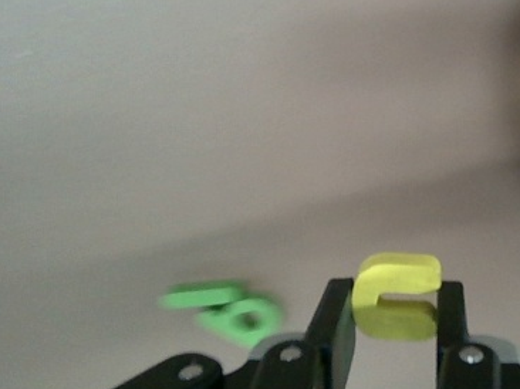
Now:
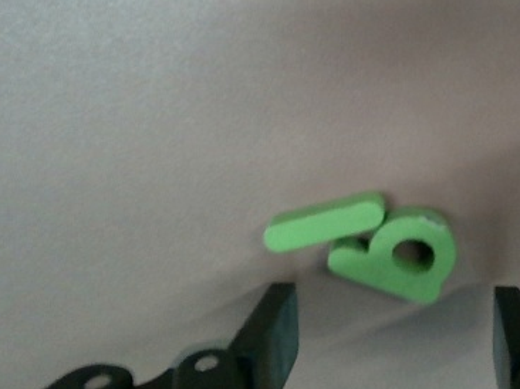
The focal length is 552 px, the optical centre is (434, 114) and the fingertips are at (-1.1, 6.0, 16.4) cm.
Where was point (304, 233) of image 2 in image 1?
[187, 300]
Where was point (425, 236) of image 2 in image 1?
[260, 311]
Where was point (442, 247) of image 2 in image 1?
[269, 318]
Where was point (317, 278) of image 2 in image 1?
[186, 327]
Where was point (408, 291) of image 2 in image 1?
[242, 341]
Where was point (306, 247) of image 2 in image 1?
[185, 307]
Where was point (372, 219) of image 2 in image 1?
[230, 297]
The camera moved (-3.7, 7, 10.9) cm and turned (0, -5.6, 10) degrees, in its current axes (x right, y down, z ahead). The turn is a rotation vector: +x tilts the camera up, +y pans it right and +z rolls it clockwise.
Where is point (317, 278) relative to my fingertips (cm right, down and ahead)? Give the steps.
Match in image 1: (186, 327)
Lens distortion: too large to triangulate
Depth by eye ≈ 15.7 cm
Right of the camera = (x - centre x) · depth / focal length = (317 - 434) · 15.7 / 552 = -3.3 cm
Down from the camera = (y - centre y) · depth / focal length = (278 - 114) · 15.7 / 552 = 4.7 cm
Offset = (right, down, depth) - fingertips = (-3.3, 4.7, 15.7) - (-1.1, 6.0, 16.4) = (-2.2, -1.3, -0.7) cm
Between the fingers? maybe
